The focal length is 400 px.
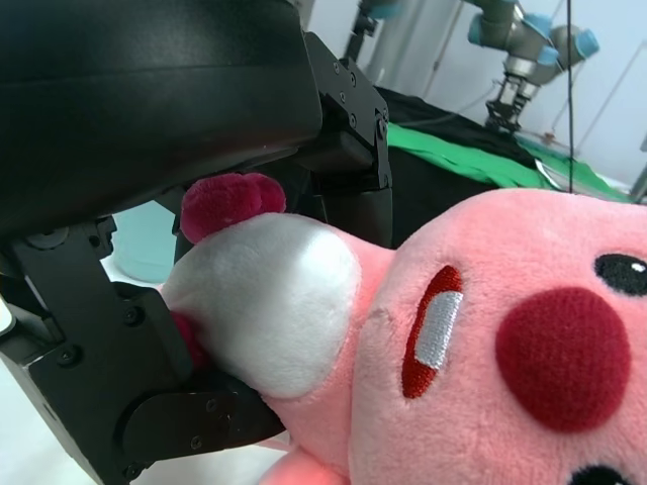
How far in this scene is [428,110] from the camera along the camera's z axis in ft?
3.46

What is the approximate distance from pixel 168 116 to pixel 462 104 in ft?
6.44

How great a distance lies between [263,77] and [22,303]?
0.06 meters

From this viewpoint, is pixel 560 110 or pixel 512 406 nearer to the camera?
pixel 512 406

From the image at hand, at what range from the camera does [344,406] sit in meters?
0.09

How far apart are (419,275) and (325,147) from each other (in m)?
0.06

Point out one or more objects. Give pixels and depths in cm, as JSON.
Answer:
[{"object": "doll", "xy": [485, 355], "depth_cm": 7.3}]

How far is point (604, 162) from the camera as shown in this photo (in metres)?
1.70

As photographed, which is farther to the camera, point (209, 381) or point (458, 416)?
point (209, 381)

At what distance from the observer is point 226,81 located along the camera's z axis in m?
0.07

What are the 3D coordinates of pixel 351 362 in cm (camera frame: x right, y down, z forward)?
(0.5, 2.7, 9.0)

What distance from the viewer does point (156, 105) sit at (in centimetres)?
6.0

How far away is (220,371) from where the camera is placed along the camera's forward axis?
98 mm

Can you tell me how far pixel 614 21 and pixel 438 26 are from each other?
65.8 centimetres

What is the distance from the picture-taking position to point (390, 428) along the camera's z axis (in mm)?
78

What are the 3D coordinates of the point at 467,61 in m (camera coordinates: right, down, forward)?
(0.610, -0.801, 1.755)

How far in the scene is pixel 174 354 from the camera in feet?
0.28

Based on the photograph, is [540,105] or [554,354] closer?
[554,354]
